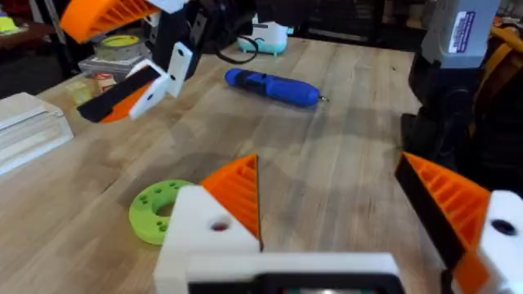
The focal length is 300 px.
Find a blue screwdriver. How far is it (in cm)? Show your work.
Position in the image: (289, 91)
Opposite edges: (272, 98), (278, 77)
Apparent span = sqrt((278 - 272)^2 + (98 - 77)^2) = 22 px
True span: about 4.3 cm
Depth = focal length * true span / apparent span = 300 * 4.3 / 22 = 58.6 cm
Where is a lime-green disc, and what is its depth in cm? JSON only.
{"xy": [149, 224], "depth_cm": 32.9}
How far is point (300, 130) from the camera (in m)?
0.520
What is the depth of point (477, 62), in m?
0.354
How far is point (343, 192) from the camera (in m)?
0.401
